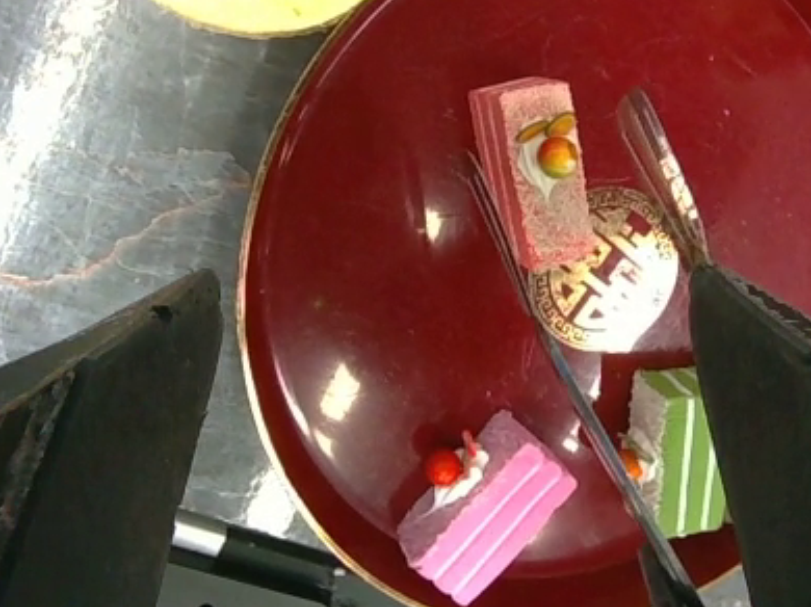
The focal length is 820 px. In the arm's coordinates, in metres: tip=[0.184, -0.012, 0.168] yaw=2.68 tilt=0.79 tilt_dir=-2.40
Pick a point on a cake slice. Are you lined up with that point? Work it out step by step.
Cake slice: at (477, 522)
Going straight down, the gripper lands at: (312, 186)
Offset right in the picture ≈ 0.054 m
Offset up in the picture ≈ -0.129 m
Picture right, in the arm's axes = (cos(yaw), sin(yaw)) = (cos(2.68), sin(2.68)) = (-0.895, 0.445)
Picture up, in the arm's axes = (-sin(yaw), cos(yaw)) = (-0.445, -0.895)
Move = offset right × picture right + offset up × picture up = 0.054 × (-0.895, 0.445) + (-0.129) × (-0.445, -0.895) = (0.009, 0.139) m
New position = tip + move = (0.184, -0.012) + (0.009, 0.139) = (0.193, 0.127) m
Length of the move = √(0.009² + 0.139²) = 0.139 m
Lined up (within 0.02 m)? 0.139 ≥ 0.02, so no
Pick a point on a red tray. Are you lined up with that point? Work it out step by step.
Red tray: at (389, 339)
Going straight down, the gripper lands at: (312, 186)
Offset right in the picture ≈ 0.028 m
Offset up in the picture ≈ -0.062 m
Picture right, in the arm's axes = (cos(yaw), sin(yaw)) = (cos(2.68), sin(2.68)) = (-0.895, 0.445)
Picture up, in the arm's axes = (-sin(yaw), cos(yaw)) = (-0.445, -0.895)
Move = offset right × picture right + offset up × picture up = 0.028 × (-0.895, 0.445) + (-0.062) × (-0.445, -0.895) = (0.003, 0.068) m
New position = tip + move = (0.184, -0.012) + (0.003, 0.068) = (0.187, 0.056) m
Length of the move = √(0.003² + 0.068²) = 0.068 m
Lined up (within 0.02 m)? 0.068 ≥ 0.02, so no
